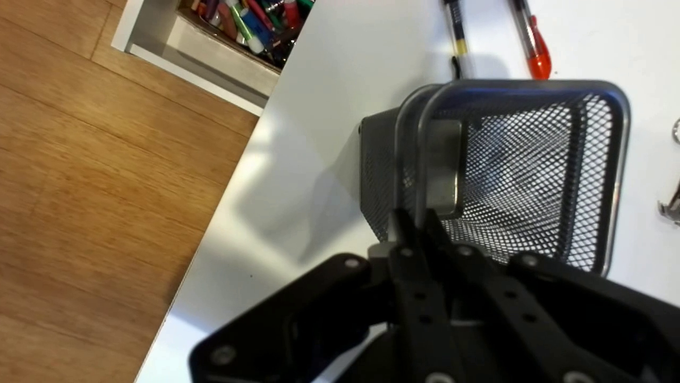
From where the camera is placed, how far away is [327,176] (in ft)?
0.929

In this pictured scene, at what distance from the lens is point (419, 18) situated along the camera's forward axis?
267 millimetres

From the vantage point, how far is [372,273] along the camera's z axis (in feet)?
0.407

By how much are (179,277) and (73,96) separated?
1.686 feet

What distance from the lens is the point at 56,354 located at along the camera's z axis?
1060 mm

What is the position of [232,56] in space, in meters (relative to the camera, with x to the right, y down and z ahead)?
(-0.172, -0.215, 0.609)

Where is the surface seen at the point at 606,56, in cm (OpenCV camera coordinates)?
(19.6, -10.2, 29.0)

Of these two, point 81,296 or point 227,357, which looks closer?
point 227,357

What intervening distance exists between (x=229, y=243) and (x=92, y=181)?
873 millimetres

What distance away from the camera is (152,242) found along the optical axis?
3.364ft

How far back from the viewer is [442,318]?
90 mm

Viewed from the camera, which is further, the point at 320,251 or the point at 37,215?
the point at 37,215

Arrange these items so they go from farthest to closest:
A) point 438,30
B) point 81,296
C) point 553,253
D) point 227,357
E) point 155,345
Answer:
point 81,296, point 155,345, point 438,30, point 553,253, point 227,357

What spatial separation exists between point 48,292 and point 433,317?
1.240 metres

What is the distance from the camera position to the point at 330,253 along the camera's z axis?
0.976 feet

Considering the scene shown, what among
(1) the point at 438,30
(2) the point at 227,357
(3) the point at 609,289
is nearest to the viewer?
(2) the point at 227,357

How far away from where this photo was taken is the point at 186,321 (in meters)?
0.294

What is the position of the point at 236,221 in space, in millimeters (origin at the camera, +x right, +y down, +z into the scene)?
(-77, 20, 281)

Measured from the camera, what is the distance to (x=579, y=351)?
0.076m

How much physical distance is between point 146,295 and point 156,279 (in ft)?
0.181

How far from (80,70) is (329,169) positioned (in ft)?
2.980

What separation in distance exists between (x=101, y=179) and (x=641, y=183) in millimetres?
1066

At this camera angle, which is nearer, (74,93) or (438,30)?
(438,30)
